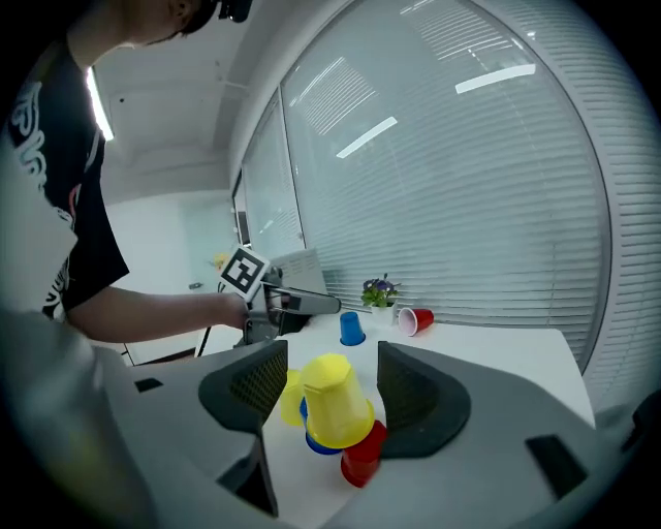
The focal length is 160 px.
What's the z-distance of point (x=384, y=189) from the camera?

The depth is 456mm.

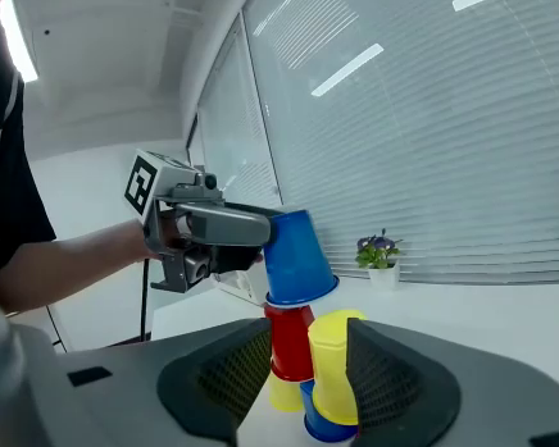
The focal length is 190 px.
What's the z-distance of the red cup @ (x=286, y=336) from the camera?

The depth is 165mm.

